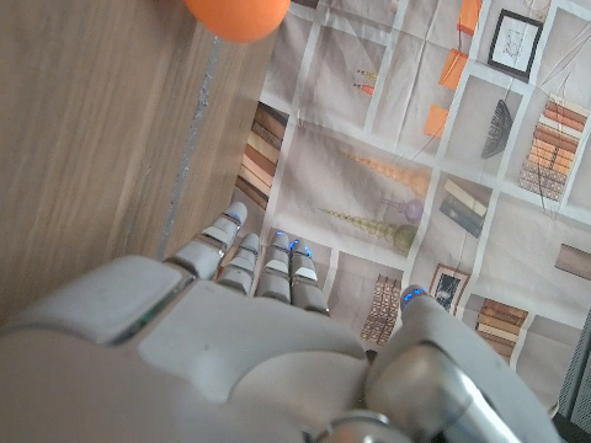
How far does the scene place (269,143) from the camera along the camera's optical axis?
53.7cm

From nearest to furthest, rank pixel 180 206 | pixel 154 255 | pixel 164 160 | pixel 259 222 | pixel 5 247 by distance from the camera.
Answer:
1. pixel 5 247
2. pixel 164 160
3. pixel 154 255
4. pixel 180 206
5. pixel 259 222

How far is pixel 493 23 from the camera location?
0.527 metres

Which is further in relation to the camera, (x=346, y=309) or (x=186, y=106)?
(x=346, y=309)

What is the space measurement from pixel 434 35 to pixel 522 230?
16.12 inches

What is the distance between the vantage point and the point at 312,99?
53.7 cm

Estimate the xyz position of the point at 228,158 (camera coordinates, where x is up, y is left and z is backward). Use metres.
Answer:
(0.087, 0.099, -0.424)

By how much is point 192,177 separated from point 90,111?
0.158m

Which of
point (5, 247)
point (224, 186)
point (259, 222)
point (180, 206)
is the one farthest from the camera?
point (259, 222)

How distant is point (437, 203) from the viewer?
547mm

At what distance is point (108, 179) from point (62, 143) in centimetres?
4.0

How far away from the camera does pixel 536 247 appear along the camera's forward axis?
556 millimetres

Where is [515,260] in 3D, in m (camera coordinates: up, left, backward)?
(-0.077, -0.467, -0.556)

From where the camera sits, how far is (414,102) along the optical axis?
0.539 meters

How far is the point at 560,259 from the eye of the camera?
55.8cm

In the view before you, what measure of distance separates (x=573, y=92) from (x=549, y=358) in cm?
52.6

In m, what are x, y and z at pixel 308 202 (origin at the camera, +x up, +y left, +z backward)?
(0.034, -0.027, -0.545)

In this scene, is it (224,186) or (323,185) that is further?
(323,185)

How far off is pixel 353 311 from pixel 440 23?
543 mm

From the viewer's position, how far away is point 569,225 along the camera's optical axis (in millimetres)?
556

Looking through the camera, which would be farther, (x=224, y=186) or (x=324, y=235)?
(x=324, y=235)

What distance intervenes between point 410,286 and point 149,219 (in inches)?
19.39

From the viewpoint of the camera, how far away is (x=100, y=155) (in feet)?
0.523
